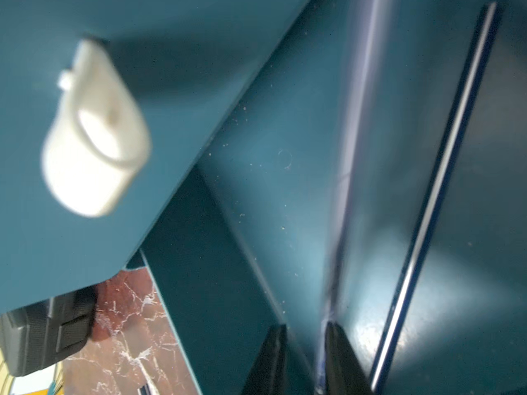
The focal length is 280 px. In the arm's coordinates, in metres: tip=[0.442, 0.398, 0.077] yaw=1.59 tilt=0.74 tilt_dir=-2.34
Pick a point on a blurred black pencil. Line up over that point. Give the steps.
Blurred black pencil: at (360, 108)
Going straight down, the gripper lands at: (361, 293)
Error right in the picture ≈ 0.003 m
Error up in the picture ≈ 0.084 m
Picture right, in the arm's axes = (cos(yaw), sin(yaw)) = (cos(1.59), sin(1.59)) = (-0.019, 1.000)
Picture up, in the arm's axes = (-sin(yaw), cos(yaw)) = (-1.000, -0.019)
Move = error right × picture right + error up × picture up = 0.003 × (-0.019, 1.000) + 0.084 × (-1.000, -0.019) = (-0.084, 0.001) m
Goal = tip + move = (0.442, 0.398) + (-0.084, 0.001) = (0.358, 0.399) m
Distance to move = √((-0.084)² + 0.001²) = 0.084 m
Already lined up (within 0.02 m)? 0.084 ≥ 0.02, so no
